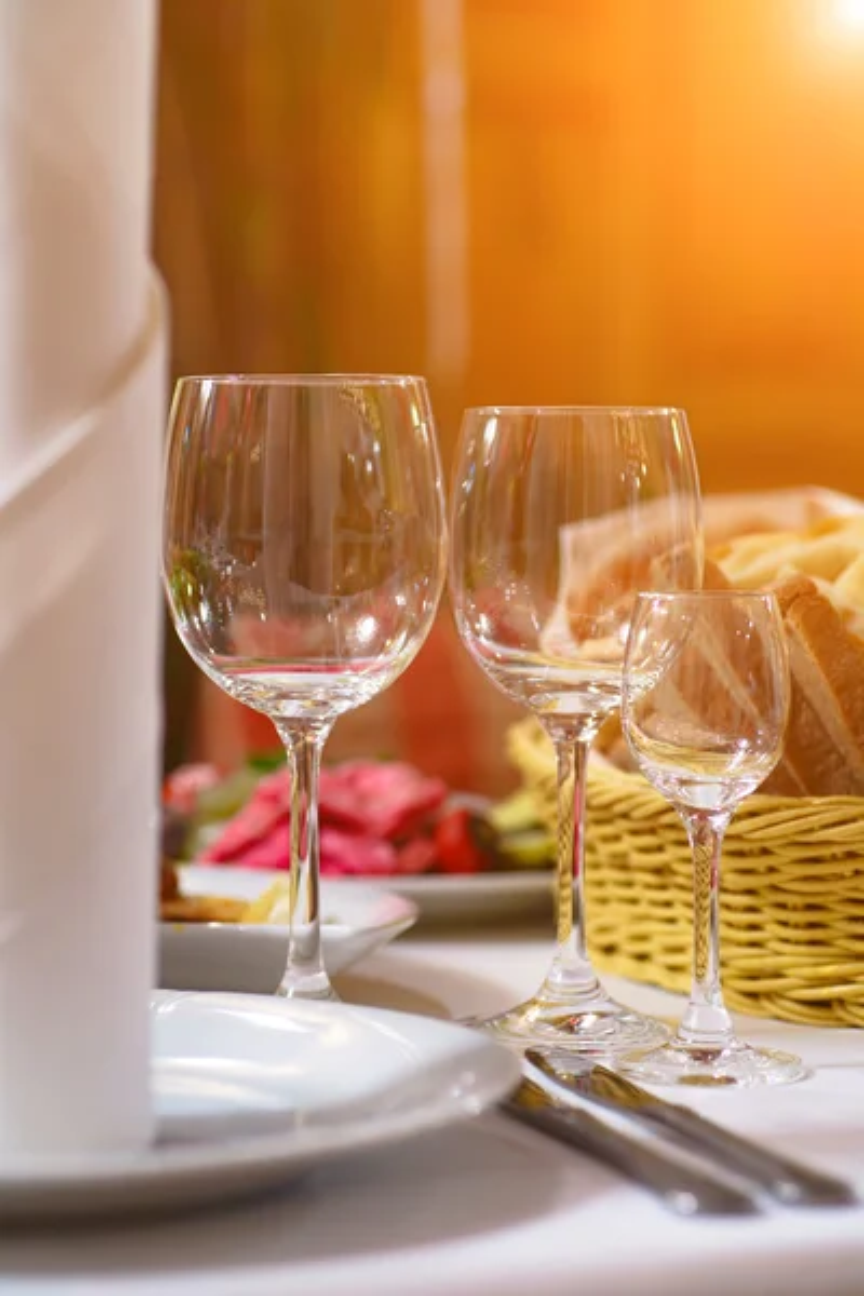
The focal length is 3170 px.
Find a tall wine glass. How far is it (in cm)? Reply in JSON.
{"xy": [567, 627], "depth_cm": 104.2}
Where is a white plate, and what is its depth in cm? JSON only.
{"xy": [264, 942], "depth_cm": 107.0}
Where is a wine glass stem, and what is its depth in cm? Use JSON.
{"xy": [303, 865], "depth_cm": 99.9}
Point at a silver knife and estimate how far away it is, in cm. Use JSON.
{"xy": [698, 1132], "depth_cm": 84.4}
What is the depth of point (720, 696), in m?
0.976
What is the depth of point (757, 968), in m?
1.088
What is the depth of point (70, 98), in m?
0.776
